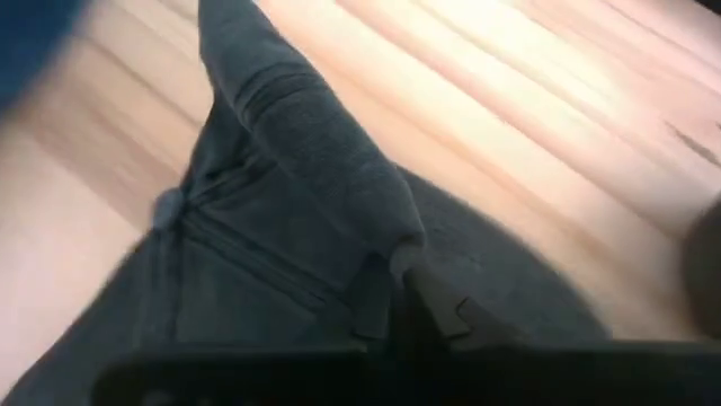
Query: distance from camera to the spot at column 462, row 129?
a: 11.2 inches b: 7.0 inches
Result: b
Query: i need the depth for the spot at column 553, row 109
a: 11.9 inches b: 7.3 inches c: 2.7 inches d: 4.4 inches
Result: b
Query: Estimate the true distance between the spot at column 462, row 129 and the spot at column 25, row 186.
a: 4.3 inches b: 7.9 inches
Result: b
Query: Pick the farther one: the spot at column 484, row 384 or the spot at column 45, row 118.
a: the spot at column 45, row 118 b: the spot at column 484, row 384
Result: a
Query: What's the distance from my viewpoint to the spot at column 90, row 34?
a: 1.5 inches b: 15.3 inches c: 7.1 inches d: 3.3 inches
Result: c
Query: How far do you reckon the spot at column 90, row 34 is from the spot at column 484, row 384?
a: 17.8 inches b: 35.2 inches c: 4.5 inches d: 9.0 inches
Result: d
Query: please estimate depth for the spot at column 25, row 186
a: 11.3 inches b: 6.2 inches
Result: b
